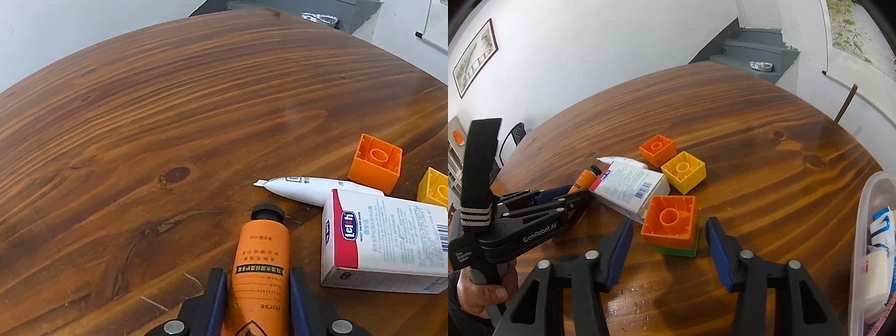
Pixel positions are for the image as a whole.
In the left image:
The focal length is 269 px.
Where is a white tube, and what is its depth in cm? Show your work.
Pixel: (316, 189)
Edges: (316, 206), (320, 178)
Size in the image = sqrt((320 - 316)**2 + (206 - 178)**2) = 28 px
True size ~ 1.6 cm
Distance = focal length * true size / size in the image = 269 * 1.6 / 28 = 15.4 cm
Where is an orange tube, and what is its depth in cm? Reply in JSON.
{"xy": [257, 322], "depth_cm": 9.7}
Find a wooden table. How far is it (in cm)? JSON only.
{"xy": [84, 143], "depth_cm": 20.3}
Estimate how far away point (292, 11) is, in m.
1.29
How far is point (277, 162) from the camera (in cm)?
18.6
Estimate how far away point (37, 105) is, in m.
0.27
